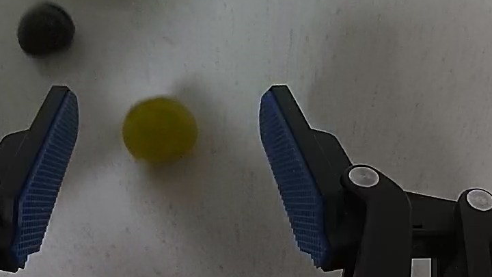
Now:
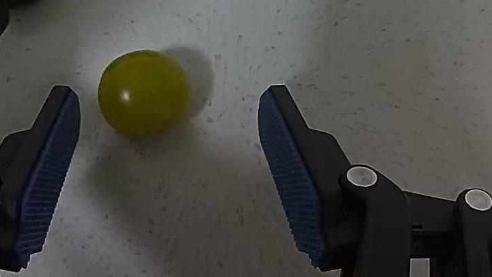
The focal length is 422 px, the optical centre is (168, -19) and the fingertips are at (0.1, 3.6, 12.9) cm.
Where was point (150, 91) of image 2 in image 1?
[165, 129]
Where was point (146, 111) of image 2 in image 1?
[161, 145]
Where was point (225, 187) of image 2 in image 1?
[229, 205]
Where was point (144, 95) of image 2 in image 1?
[160, 132]
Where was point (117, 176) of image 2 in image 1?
[135, 198]
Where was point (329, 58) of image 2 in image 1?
[314, 101]
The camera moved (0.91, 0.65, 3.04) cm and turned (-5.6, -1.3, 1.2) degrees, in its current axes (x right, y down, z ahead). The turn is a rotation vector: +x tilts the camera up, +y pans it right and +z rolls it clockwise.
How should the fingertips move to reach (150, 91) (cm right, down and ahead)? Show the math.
Same point in image 1: (165, 129)
Lens distortion: small
With the camera's turn undone = (165, 129) rotated by (5.6, 1.3, -1.2) degrees = (177, 84)
Parallax in x = 177 − 150 = 27 px
Pixels from centre = 177 − 168 = 9 px
Depth = (focal length × move right − pixels from centre × move ahead) ÷ parallax = (422 × 0.91 − 9 × 3.04) ÷ 27 = (384.02 − 27.36) ÷ 27 = 356.66 ÷ 27 = 13.2 cm
Right of the camera ≈ -0.6 cm
Down from the camera ≈ 3.6 cm
Offset = (right, down, depth) − fingertips = (-0.6, 3.6, 13.2) − (0.1, 3.6, 12.9) = (-0.7, 0.0, 0.3) cm
Between the fingers? yes
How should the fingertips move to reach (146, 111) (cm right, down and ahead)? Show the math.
Same point in image 1: (161, 145)
Lens distortion: small
With the camera's turn undone = (161, 145) rotated by (5.6, 1.3, -1.2) degrees = (174, 99)
Parallax in x = 174 − 146 = 28 px
Pixels from centre = 174 − 168 = 6 px
Depth = (focal length × move right − pixels from centre × move ahead) ÷ parallax = (422 × 0.91 − 6 × 3.04) ÷ 28 = (384.02 − 18.24) ÷ 28 = 365.78 ÷ 28 = 13.1 cm
Right of the camera ≈ -0.7 cm
Down from the camera ≈ 4.2 cm
Offset = (right, down, depth) − fingertips = (-0.7, 4.2, 13.1) − (0.1, 3.6, 12.9) = (-0.8, 0.6, 0.2) cm
Between the fingers? yes
